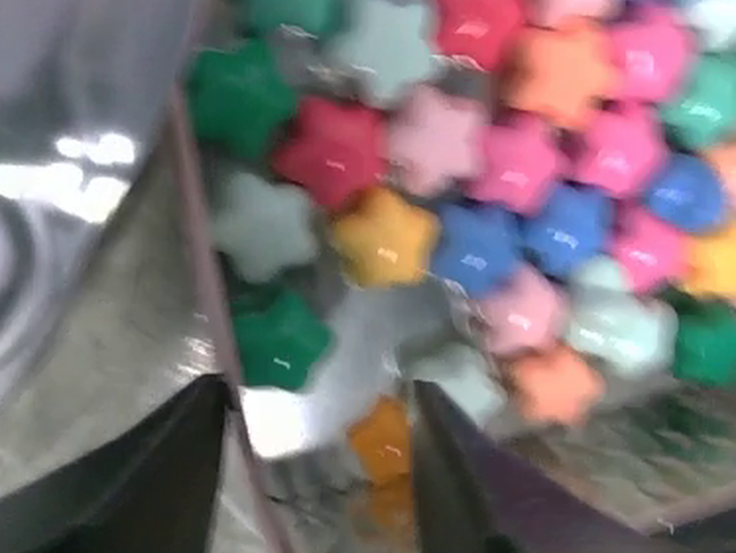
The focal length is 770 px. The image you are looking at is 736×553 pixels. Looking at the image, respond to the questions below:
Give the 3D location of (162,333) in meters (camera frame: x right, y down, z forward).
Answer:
(-0.049, 0.014, 0.180)

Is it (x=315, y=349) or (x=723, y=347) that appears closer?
(x=315, y=349)

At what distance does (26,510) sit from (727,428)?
18.4cm

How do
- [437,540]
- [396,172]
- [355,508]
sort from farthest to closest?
[355,508] > [396,172] > [437,540]

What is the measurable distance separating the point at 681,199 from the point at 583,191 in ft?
0.082

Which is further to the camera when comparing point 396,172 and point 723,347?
point 723,347

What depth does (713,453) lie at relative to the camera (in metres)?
0.197

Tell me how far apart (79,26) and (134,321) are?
0.289ft

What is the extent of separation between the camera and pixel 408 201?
179 mm

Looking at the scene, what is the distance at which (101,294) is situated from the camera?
17.3 cm

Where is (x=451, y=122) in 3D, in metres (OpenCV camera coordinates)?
(0.018, -0.033, 0.167)

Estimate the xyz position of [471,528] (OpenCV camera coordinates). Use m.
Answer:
(0.011, 0.026, 0.079)

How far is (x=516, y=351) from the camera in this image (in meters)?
0.196

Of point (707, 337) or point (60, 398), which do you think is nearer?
point (60, 398)

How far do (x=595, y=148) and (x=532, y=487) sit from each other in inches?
4.41

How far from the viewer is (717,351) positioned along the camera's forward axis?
20.7 centimetres

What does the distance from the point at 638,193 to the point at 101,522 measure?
0.155 metres

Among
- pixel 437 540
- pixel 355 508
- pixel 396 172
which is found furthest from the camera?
pixel 355 508

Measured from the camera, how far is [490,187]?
0.587 feet

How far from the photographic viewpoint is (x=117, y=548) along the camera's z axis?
0.247 ft

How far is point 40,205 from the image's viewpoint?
0.356 feet

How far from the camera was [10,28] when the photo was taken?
10.3 centimetres

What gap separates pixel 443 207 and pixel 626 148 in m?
0.046
